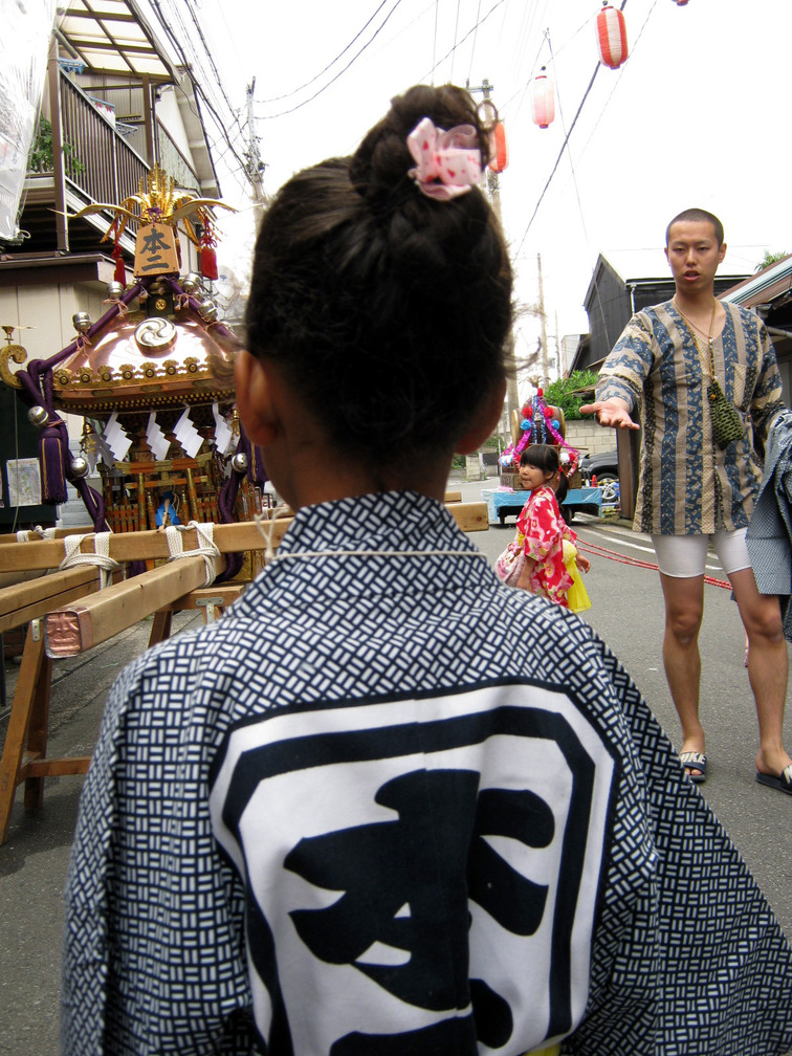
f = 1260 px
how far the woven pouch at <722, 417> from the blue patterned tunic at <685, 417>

I get 0.11 m.

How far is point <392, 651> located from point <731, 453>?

Somewhere around 2.27 m.

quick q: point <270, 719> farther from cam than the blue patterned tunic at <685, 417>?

no

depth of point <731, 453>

Roughly 3.96 m.

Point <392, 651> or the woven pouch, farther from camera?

the woven pouch

